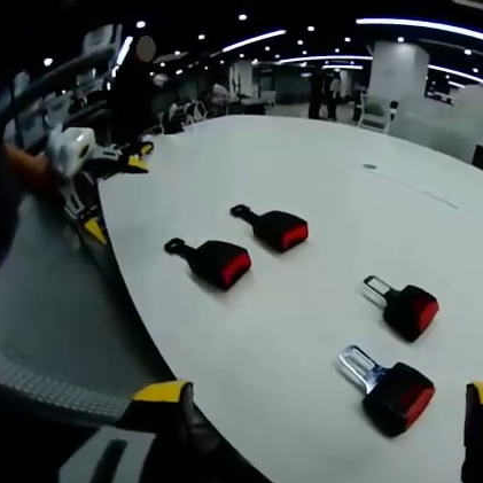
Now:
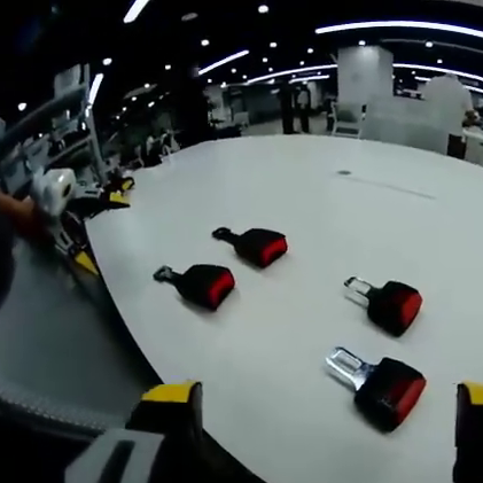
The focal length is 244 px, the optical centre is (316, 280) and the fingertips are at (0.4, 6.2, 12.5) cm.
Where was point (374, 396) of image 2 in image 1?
[384, 400]
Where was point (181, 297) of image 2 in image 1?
[192, 273]
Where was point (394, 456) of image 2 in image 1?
[396, 461]
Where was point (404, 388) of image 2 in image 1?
[414, 395]
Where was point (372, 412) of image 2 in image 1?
[379, 416]
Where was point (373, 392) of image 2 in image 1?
[383, 397]
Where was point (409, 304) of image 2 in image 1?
[426, 311]
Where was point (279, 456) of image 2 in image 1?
[281, 450]
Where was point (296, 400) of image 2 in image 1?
[304, 395]
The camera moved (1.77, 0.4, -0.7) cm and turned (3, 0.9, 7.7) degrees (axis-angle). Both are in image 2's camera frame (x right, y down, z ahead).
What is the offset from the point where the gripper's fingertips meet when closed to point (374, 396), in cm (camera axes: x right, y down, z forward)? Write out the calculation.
In image 1: (384, 400)
Lens distortion: too large to triangulate
Depth ≈ 16.4 cm
Right of the camera ≈ 4.4 cm
Down from the camera ≈ 8.7 cm
From the fingertips = (right, down, depth) - fingertips = (4.4, 8.7, 16.4) - (0.4, 6.2, 12.5) = (4.0, 2.5, 3.9) cm
Between the fingers? no
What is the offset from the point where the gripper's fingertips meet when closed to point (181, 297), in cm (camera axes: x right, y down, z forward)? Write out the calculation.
In image 1: (192, 273)
Lens distortion: too large to triangulate
Depth ≈ 28.5 cm
Right of the camera ≈ -17.7 cm
Down from the camera ≈ 2.3 cm
From the fingertips = (right, down, depth) - fingertips = (-17.7, 2.3, 28.5) - (0.4, 6.2, 12.5) = (-18.1, -3.9, 16.0) cm
Between the fingers? no
